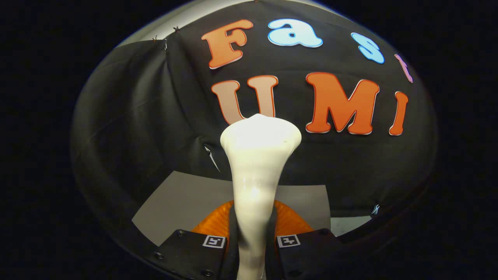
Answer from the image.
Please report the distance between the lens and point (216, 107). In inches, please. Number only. 28.3
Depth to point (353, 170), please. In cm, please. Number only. 58.3
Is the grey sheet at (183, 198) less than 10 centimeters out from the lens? No
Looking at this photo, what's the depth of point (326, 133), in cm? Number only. 55.4
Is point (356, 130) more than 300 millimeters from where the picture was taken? Yes
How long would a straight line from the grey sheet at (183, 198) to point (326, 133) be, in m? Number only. 0.672
